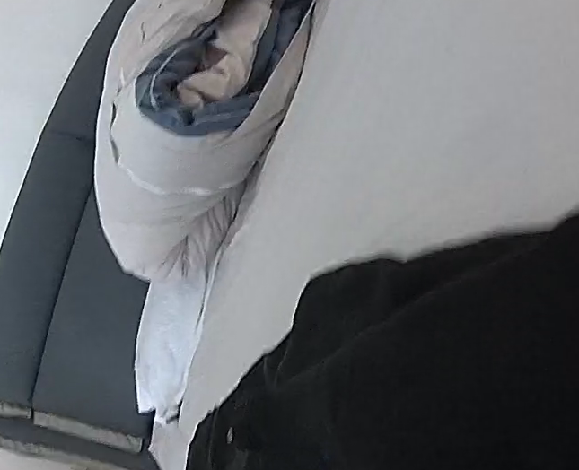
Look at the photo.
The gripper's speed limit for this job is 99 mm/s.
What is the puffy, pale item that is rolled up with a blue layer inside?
It looks like a rolled-up quilt or duvet.
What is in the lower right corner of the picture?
It is a piece of black fabric, possibly clothing.
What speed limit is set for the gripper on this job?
The gripper's speed limit is 99 mm/s.
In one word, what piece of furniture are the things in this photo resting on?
Bed
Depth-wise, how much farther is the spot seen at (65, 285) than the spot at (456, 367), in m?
by 1.54 meters
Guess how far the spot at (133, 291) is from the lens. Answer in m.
I'd estimate 1.69 meters.
